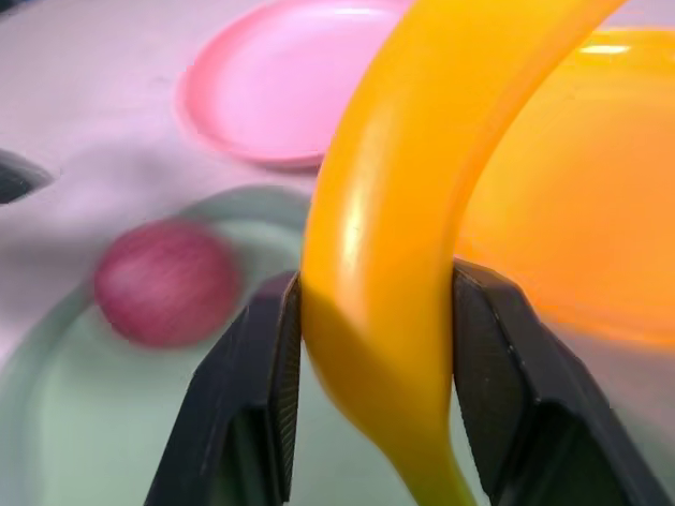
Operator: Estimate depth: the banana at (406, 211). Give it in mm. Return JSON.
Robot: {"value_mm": 81}
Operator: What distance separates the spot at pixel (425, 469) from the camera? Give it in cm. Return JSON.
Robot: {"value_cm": 8}
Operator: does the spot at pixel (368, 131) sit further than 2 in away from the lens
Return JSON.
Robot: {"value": true}
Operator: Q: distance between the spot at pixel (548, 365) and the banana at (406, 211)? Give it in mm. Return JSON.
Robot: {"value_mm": 36}
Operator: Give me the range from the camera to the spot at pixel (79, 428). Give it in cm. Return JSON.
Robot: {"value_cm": 20}
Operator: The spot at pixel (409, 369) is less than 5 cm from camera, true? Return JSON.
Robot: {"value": false}
